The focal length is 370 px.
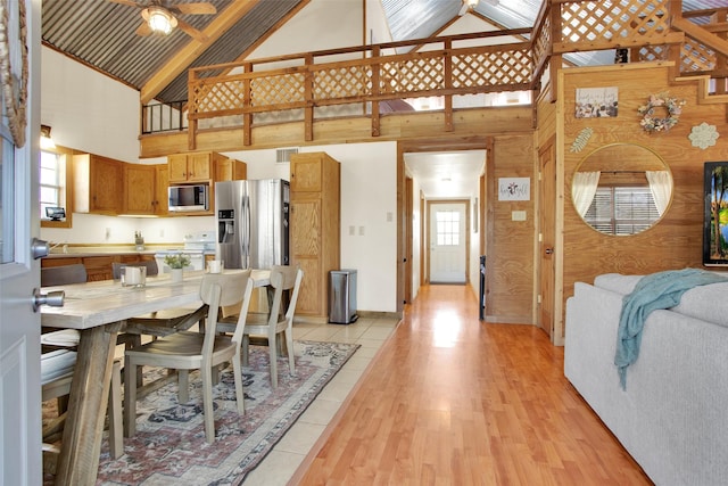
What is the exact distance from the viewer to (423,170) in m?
6.62

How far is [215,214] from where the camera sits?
4.77 meters

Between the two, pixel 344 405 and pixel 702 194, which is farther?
pixel 702 194

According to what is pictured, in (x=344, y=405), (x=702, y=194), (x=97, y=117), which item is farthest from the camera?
(x=97, y=117)

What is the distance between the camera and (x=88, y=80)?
196 inches

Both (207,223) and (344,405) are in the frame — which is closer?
(344,405)

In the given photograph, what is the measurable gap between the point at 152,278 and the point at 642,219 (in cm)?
401

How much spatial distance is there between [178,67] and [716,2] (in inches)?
303

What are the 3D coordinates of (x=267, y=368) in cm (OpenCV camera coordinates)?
(-74, 96, 283)

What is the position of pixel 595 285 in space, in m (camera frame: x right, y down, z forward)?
(1.46, 0.27, 2.33)

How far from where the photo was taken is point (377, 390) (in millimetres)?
2436

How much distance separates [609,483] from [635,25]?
4.10 meters

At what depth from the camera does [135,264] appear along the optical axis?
8.05 feet

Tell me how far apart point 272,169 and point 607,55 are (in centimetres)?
636

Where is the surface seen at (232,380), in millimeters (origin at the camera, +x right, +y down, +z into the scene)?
(-916, 960, 2580)

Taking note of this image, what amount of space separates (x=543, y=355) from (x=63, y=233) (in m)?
5.62

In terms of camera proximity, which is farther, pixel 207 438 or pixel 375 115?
pixel 375 115

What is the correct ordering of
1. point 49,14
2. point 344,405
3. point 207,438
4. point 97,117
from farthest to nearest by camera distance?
point 97,117, point 49,14, point 344,405, point 207,438

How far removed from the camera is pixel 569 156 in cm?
335

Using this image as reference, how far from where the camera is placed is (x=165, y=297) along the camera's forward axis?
5.60 feet

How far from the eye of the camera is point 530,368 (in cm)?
289

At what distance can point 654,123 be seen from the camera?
318cm

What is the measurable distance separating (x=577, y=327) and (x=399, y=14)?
7231 mm
